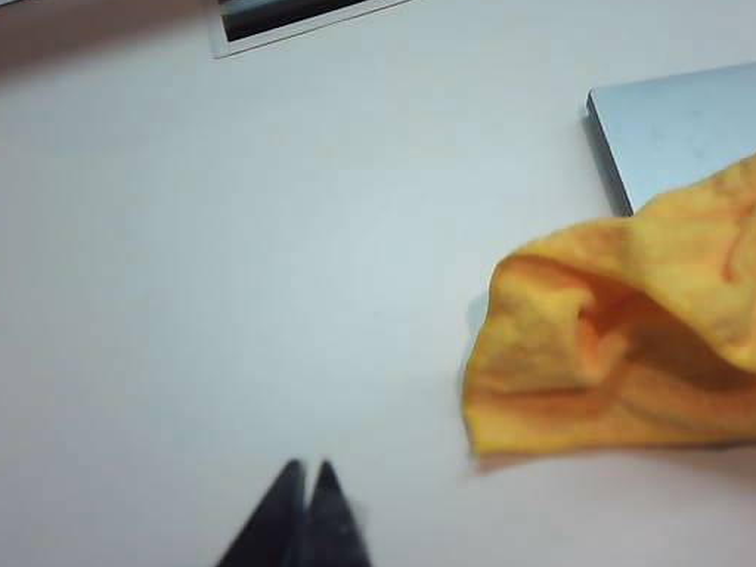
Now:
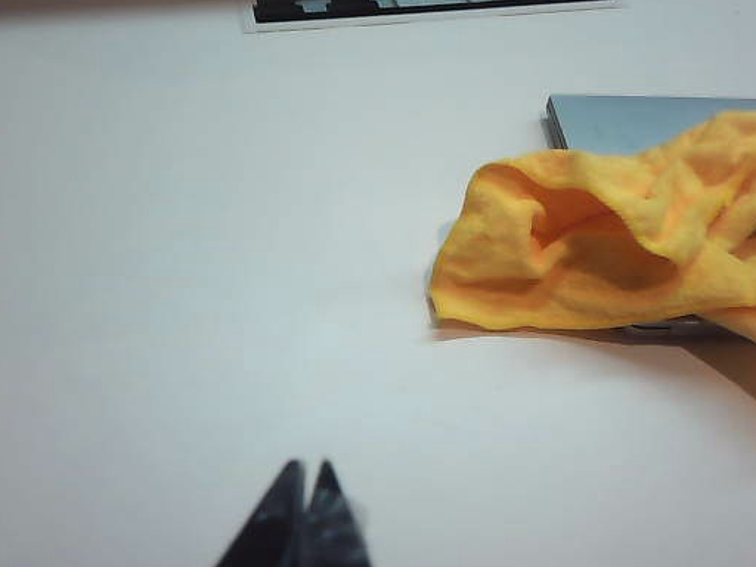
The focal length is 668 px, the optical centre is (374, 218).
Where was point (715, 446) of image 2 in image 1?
out of view
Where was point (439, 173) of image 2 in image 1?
[462, 224]
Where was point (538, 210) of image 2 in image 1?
[584, 300]
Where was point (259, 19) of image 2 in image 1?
[230, 35]
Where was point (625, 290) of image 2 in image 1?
[709, 396]
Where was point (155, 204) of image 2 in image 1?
[143, 325]
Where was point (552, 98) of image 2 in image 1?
[594, 95]
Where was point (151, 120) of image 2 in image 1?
[128, 205]
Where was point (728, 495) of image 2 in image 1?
out of view
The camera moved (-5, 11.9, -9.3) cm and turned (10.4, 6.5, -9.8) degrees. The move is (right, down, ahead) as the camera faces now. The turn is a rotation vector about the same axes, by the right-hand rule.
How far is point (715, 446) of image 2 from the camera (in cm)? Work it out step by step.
Match in image 1: out of view, so can't triangulate
Estimated depth ≈ 36.3 cm
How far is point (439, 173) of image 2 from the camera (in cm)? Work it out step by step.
Match in image 1: (462, 224)
Lens distortion: small
Without the rotation = (462, 224) rotated by (-10.4, -6.5, 9.8) degrees = (374, 354)
Shift in y = 354 − 173 = 181 px
Pixels from centre = 354 − 218 = 136 px
Depth = (focal length × move down − pixels from centre × move ahead) / shift = (668 × 11.9 − 136 × (-9.3)) / 181 = (7949.2 − (-1264.8)) / 181 = 9214 / 181 = 50.9 cm
